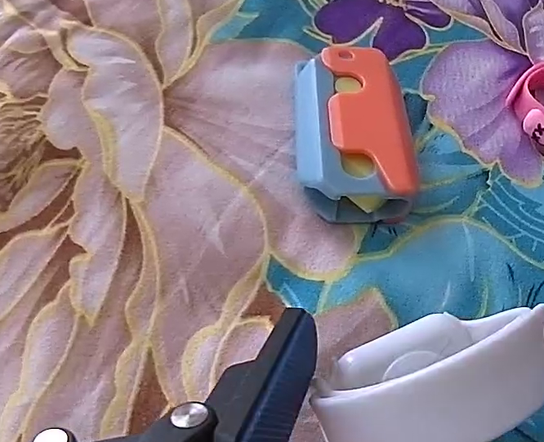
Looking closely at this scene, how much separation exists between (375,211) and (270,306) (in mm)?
50

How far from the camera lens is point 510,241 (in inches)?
6.60

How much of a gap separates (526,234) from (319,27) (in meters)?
0.13

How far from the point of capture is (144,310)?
161 mm

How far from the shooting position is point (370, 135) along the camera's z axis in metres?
0.17

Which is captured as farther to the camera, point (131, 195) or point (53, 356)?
point (131, 195)

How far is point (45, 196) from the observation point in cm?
18.0

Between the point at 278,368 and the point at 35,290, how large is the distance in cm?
11.2

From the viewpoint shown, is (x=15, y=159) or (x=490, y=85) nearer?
(x=15, y=159)

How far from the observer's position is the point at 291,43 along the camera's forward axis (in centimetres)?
21.5

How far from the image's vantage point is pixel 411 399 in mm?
85

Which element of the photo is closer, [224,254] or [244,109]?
[224,254]

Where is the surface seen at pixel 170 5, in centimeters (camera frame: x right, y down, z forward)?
(-5.3, -9.7, 21.8)

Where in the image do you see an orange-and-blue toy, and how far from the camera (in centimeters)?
[355, 132], 17.0 centimeters

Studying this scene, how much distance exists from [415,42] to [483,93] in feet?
0.13

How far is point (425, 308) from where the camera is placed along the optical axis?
0.16 m

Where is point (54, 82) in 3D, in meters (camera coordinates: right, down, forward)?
(-0.098, -0.055, 0.198)

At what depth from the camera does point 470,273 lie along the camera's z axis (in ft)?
0.53
